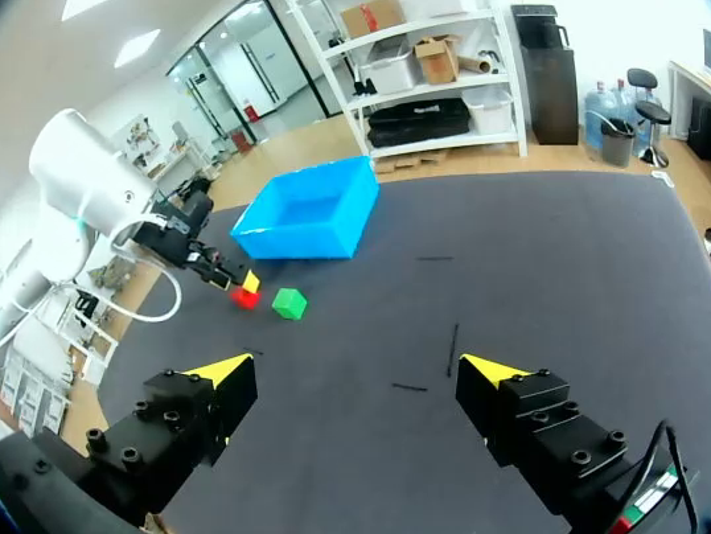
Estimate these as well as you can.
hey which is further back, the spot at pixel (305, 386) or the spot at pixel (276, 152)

the spot at pixel (276, 152)

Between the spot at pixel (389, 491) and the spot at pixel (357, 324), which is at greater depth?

the spot at pixel (357, 324)

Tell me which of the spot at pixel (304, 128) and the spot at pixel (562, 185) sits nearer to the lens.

the spot at pixel (562, 185)

